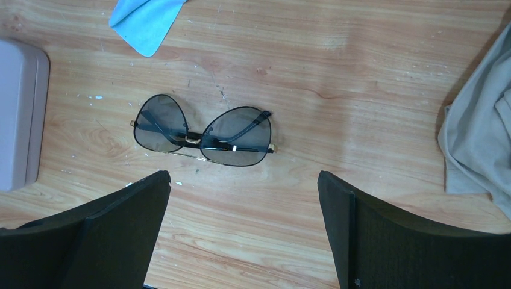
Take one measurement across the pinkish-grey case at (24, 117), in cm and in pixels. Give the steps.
Real span ≈ 15.8 cm
Edges: (24, 44), (24, 185)
Span in pixels = 185 - 44 = 141 px
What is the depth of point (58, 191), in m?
0.308
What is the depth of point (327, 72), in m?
0.221
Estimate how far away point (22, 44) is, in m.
0.258
